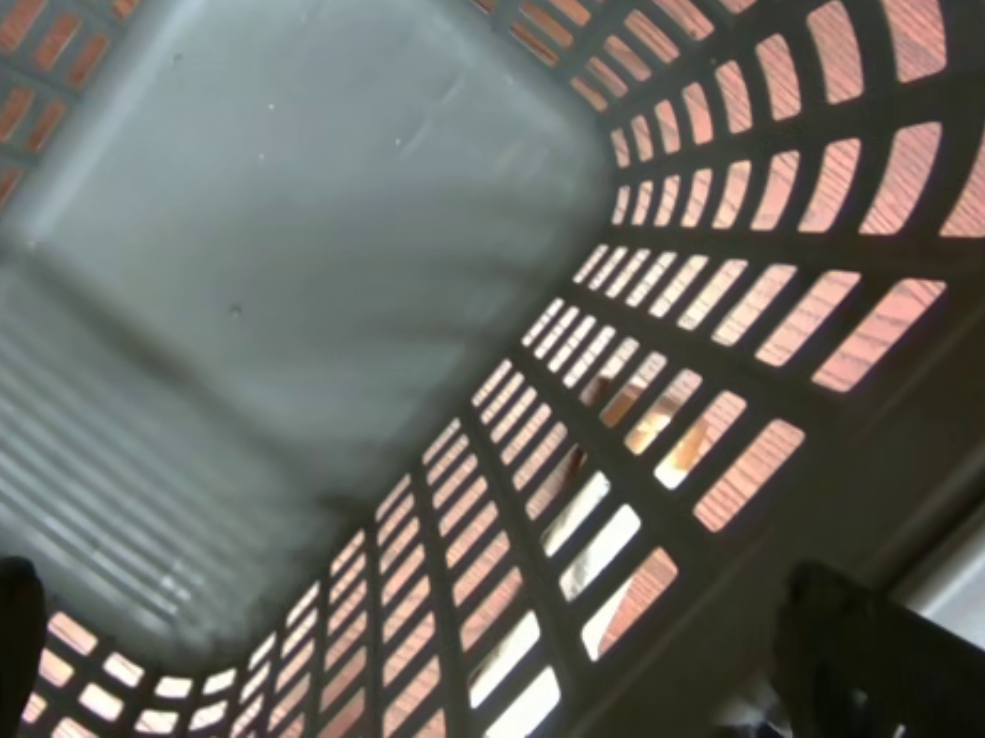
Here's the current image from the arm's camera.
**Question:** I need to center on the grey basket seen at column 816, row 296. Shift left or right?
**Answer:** Right

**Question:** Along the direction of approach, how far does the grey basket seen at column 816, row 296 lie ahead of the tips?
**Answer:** Roughly 8 cm

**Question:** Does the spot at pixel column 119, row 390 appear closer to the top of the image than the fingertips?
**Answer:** Yes

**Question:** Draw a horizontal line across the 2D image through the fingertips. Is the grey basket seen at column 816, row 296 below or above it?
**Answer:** Above

